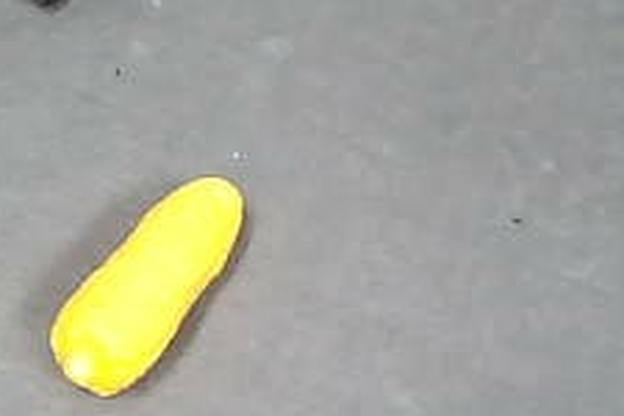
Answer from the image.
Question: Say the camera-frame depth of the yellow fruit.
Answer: 513 mm

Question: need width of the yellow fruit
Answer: 40 mm

